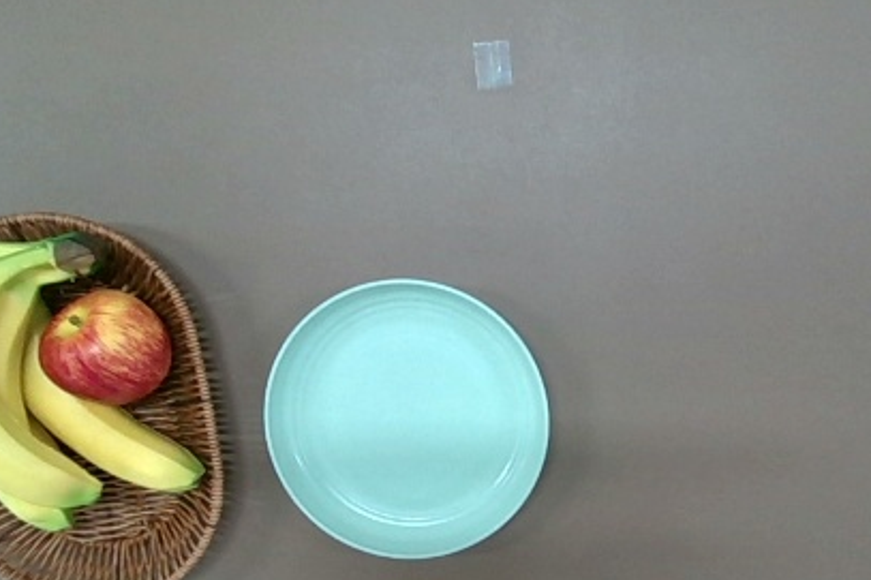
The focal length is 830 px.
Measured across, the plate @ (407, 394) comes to 200 millimetres.
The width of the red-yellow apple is 74 millimetres.
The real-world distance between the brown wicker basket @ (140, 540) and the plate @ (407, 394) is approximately 231 millimetres.
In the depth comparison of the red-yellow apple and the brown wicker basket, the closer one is the red-yellow apple.
